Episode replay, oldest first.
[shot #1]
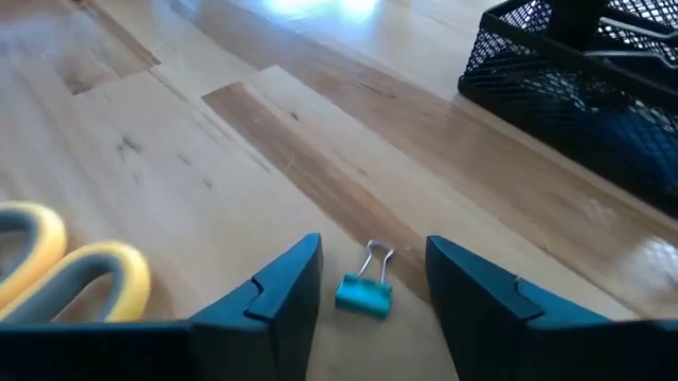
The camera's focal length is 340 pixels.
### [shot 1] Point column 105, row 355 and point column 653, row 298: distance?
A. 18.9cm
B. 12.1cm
B

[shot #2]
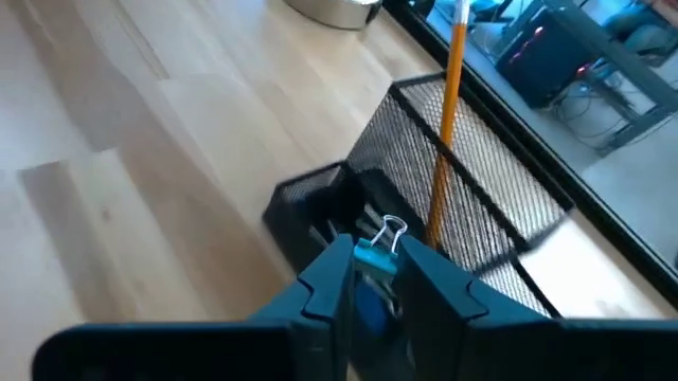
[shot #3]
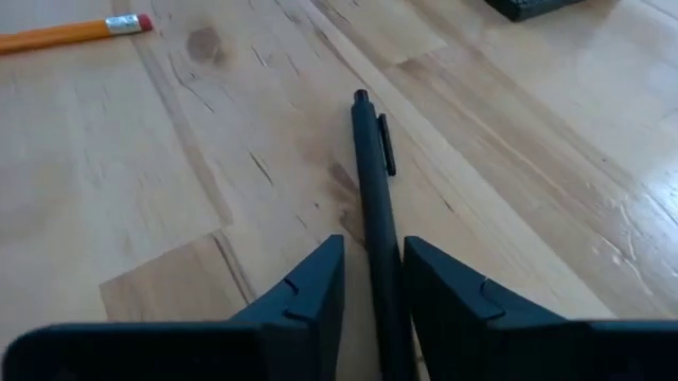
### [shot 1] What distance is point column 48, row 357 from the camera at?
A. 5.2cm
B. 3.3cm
B

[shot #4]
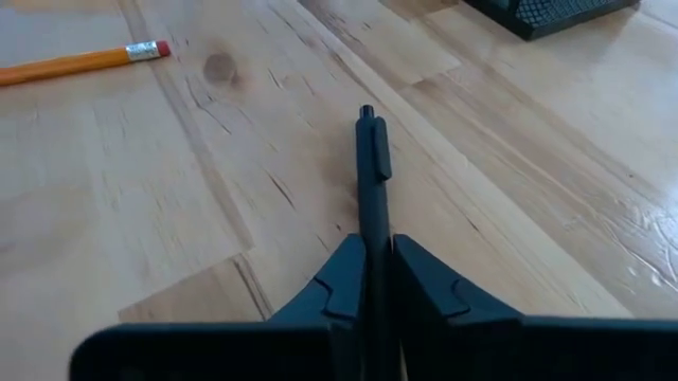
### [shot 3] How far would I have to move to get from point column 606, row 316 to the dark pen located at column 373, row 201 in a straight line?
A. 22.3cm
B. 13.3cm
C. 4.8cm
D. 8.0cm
D

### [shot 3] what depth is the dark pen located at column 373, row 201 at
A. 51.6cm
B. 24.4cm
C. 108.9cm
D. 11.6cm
D

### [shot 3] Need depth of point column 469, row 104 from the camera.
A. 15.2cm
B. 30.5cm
A

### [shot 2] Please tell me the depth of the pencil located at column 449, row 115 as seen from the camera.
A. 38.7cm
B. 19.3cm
B

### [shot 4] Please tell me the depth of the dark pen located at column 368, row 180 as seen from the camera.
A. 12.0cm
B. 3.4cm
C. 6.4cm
A

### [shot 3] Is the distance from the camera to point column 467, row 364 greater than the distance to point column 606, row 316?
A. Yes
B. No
B

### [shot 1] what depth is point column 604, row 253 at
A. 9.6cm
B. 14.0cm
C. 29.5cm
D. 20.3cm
A

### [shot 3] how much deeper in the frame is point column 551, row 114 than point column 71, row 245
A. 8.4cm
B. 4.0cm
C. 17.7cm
B

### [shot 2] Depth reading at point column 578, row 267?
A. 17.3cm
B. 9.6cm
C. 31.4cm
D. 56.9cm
C

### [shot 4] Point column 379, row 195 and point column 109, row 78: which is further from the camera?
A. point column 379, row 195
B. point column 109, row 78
B

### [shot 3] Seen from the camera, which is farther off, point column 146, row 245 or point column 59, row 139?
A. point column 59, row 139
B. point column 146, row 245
A

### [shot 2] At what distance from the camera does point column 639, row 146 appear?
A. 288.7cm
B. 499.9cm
A

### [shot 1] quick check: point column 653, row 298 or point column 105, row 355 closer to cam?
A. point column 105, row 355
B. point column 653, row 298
A

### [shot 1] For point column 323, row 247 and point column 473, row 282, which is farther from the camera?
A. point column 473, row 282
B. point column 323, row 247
B

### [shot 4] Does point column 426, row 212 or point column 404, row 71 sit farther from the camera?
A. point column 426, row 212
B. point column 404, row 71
B

